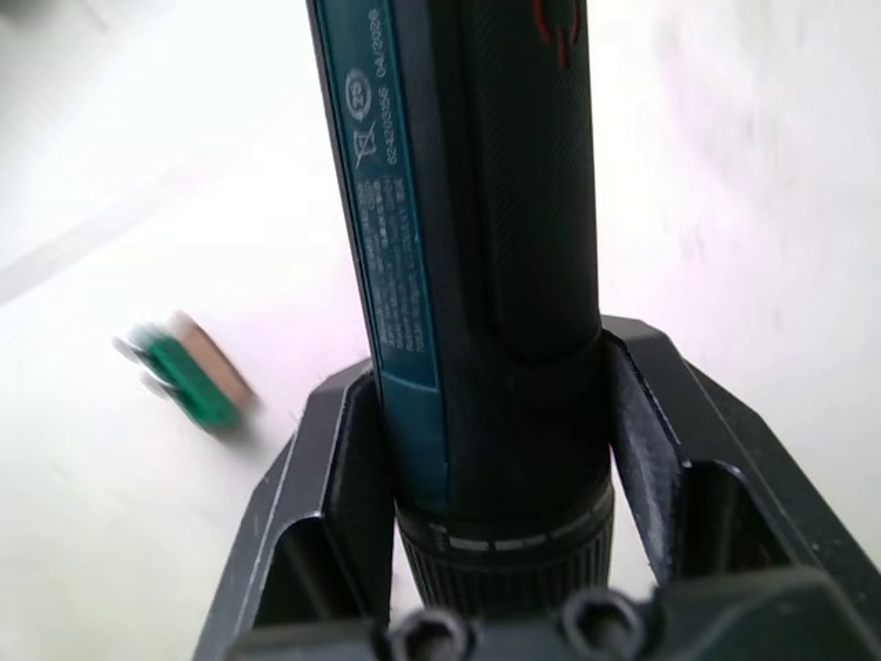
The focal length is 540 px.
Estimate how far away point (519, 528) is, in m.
0.077
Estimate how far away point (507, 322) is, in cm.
6.8
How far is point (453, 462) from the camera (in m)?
0.075
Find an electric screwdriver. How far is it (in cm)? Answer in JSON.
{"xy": [457, 99], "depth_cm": 6.0}
